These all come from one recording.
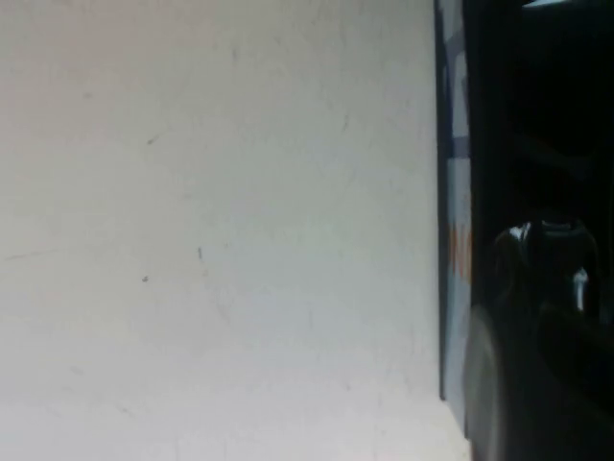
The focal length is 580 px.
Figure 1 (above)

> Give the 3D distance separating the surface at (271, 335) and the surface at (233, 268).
~3.2 centimetres.
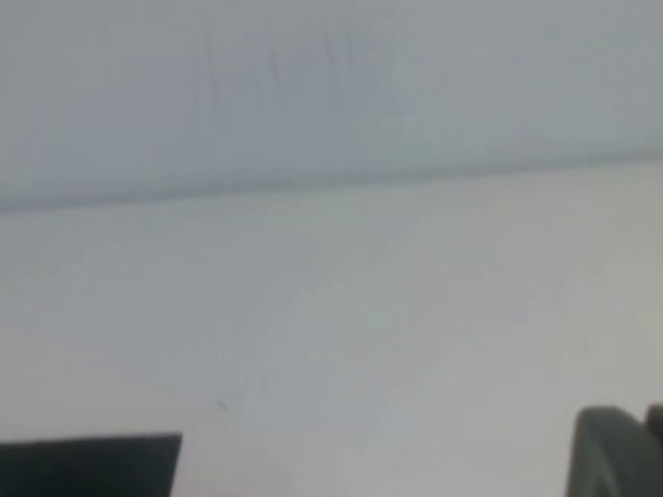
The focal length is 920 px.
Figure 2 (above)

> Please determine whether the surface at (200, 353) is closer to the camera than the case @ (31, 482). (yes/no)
No.
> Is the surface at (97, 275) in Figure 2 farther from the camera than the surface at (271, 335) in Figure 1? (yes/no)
Yes.
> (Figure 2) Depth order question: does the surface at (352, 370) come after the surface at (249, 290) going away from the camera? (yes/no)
No.
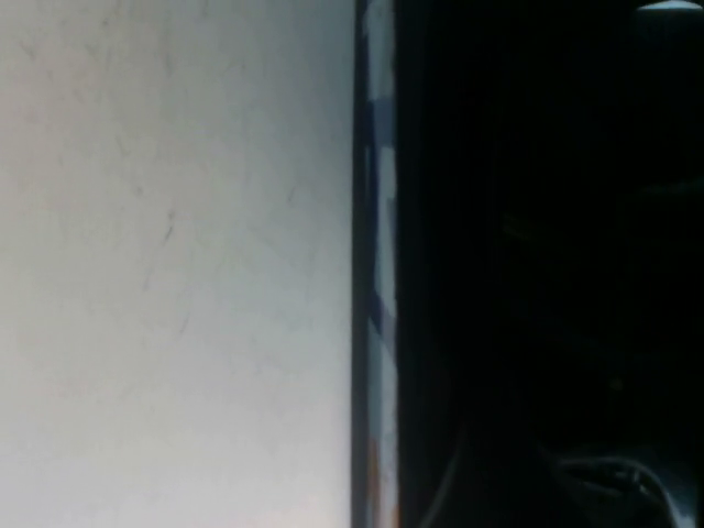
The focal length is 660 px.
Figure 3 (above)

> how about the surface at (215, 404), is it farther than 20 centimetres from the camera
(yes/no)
No.
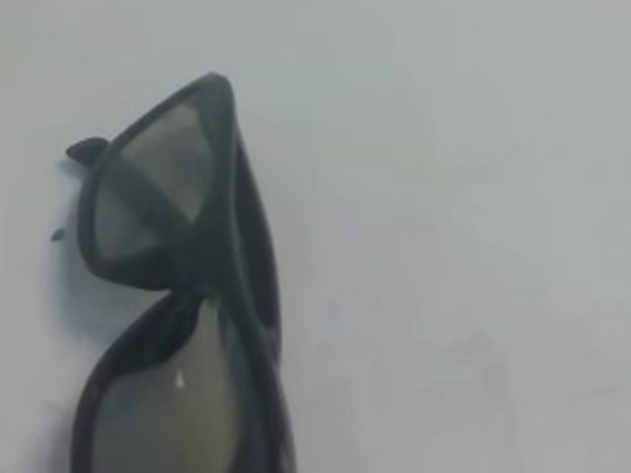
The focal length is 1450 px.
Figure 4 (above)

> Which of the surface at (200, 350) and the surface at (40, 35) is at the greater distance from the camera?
The surface at (40, 35).
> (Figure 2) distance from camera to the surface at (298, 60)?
~68.0 centimetres.
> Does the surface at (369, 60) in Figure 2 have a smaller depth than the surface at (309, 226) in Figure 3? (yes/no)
No.
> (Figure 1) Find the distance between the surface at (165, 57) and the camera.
~22.3 centimetres.
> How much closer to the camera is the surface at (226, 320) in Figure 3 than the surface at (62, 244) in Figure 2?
58.7 centimetres.
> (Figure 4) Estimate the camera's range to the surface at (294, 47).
~38.7 centimetres.
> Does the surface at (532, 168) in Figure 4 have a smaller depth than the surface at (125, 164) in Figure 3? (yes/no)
No.
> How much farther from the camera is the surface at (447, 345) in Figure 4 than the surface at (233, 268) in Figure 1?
7.3 centimetres.
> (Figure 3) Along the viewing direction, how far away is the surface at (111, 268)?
~13.0 centimetres.
